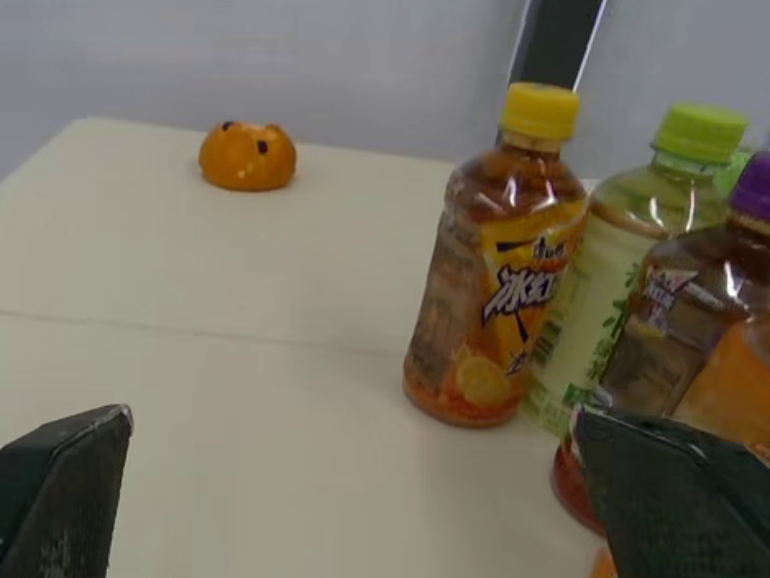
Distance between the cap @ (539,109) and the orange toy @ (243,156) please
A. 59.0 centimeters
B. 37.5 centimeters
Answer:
B
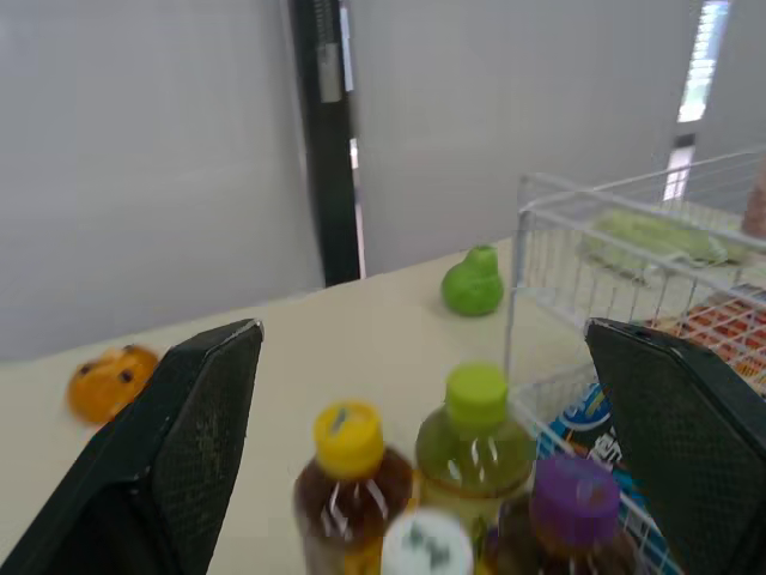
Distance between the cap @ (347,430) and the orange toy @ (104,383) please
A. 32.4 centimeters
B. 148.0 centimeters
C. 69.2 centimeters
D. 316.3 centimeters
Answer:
A
